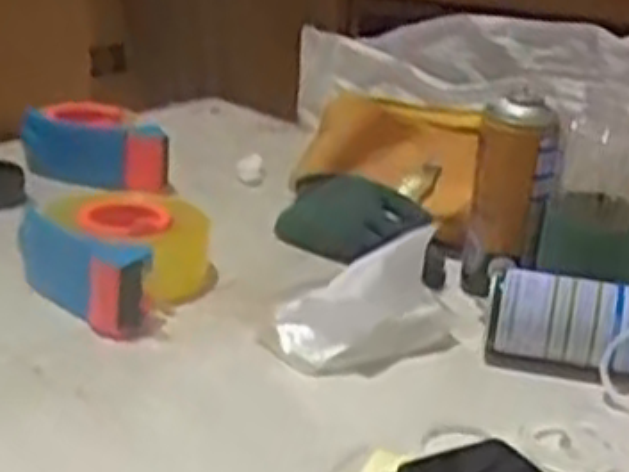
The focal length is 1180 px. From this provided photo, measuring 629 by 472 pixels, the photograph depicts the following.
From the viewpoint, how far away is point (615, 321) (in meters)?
0.854

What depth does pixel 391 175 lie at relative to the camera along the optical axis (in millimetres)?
1194

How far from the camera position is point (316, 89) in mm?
1486

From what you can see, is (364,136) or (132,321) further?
(364,136)

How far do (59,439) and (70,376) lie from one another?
0.260 ft

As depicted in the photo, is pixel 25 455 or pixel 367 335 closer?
pixel 25 455

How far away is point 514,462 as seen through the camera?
0.681 m

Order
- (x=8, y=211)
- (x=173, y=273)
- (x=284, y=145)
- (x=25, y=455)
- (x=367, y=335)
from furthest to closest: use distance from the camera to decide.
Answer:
1. (x=284, y=145)
2. (x=8, y=211)
3. (x=173, y=273)
4. (x=367, y=335)
5. (x=25, y=455)

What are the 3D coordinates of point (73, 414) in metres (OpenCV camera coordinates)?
(-0.159, 0.118, 0.793)

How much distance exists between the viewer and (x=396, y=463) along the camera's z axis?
70.3 centimetres

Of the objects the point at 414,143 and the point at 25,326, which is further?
the point at 414,143

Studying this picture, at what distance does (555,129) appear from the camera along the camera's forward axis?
955mm

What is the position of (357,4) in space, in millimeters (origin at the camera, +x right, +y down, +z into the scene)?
(79, -423, 2159)

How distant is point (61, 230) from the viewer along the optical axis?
934 mm

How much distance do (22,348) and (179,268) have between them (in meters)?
0.159

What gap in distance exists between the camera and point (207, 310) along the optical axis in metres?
0.960

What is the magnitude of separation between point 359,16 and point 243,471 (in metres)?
1.545

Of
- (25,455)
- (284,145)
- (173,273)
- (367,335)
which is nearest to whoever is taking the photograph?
(25,455)

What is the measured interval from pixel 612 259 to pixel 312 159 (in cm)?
41.6

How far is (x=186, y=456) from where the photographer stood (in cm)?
76.2

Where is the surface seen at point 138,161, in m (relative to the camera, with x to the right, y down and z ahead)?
(-0.175, -0.074, 1.195)

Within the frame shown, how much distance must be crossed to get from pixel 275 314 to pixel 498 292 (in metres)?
0.176

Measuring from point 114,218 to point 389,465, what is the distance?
0.379m
